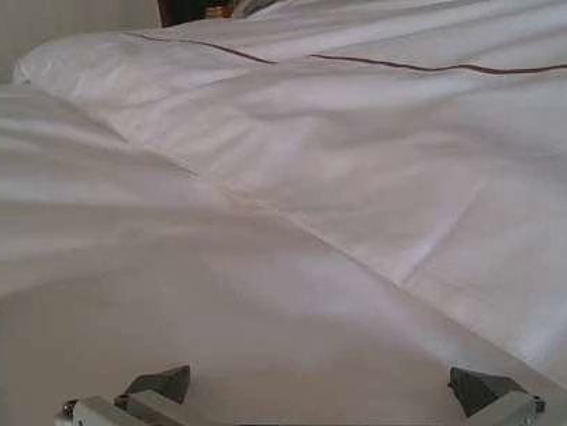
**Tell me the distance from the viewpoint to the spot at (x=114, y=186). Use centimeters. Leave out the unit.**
45.2

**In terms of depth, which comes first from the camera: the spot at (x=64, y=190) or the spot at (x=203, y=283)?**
spot at (x=203, y=283)

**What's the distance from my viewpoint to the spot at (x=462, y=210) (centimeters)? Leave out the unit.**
24.4

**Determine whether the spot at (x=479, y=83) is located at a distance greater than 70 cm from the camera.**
no

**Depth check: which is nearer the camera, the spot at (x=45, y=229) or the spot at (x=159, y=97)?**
spot at (x=45, y=229)

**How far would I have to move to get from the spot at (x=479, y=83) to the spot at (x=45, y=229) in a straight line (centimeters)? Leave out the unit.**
30.7

